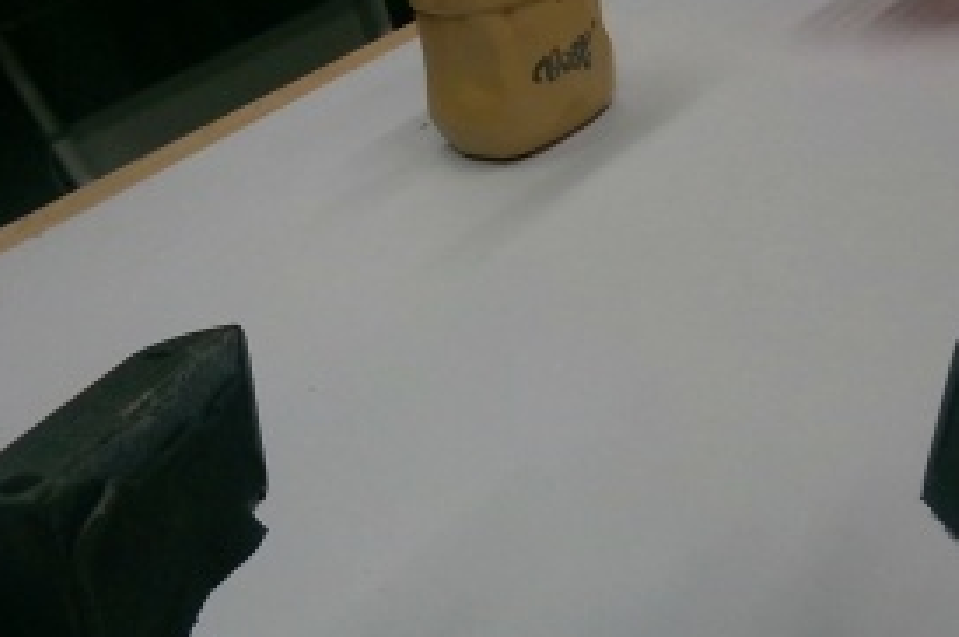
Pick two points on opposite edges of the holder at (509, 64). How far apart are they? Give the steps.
Real size ≈ 8.2 cm
Opposite edges: (425, 68), (614, 68)
Size in pixels = 614 - 425 = 189 px
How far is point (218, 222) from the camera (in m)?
0.346
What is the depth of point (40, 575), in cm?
6.3
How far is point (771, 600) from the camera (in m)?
0.155
